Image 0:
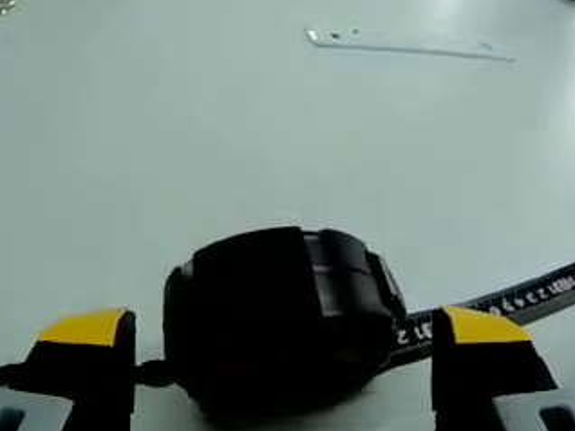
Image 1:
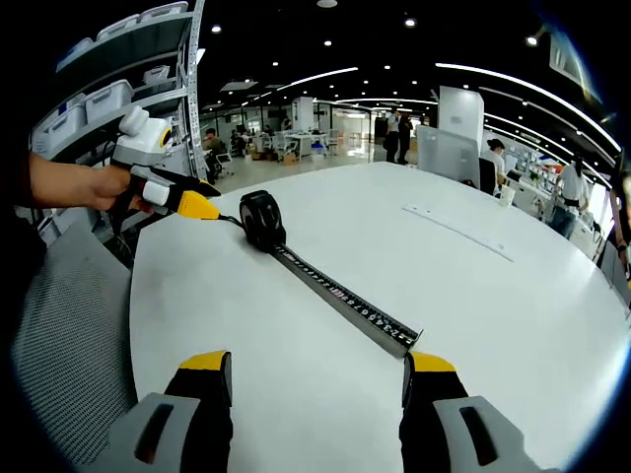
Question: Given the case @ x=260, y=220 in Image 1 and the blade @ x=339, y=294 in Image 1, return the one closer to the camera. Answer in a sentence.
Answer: It looks like the blade is nearer.

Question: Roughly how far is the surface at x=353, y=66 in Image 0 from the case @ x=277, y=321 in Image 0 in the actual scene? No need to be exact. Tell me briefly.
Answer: About 32 cm, straight-line.

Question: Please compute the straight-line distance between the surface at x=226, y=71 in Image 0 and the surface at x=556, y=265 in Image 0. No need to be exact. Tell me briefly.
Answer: Around 32 cm, point to point.

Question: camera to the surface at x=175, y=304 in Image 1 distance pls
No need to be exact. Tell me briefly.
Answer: 22 cm or so.

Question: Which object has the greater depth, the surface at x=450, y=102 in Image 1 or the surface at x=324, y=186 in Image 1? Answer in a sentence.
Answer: The surface at x=450, y=102 in Image 1 is more distant.

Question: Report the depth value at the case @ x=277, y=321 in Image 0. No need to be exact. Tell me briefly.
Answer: Close to 10 cm.

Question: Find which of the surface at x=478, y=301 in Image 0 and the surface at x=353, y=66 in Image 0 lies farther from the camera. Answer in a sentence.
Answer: The farther one is the surface at x=353, y=66 in Image 0.

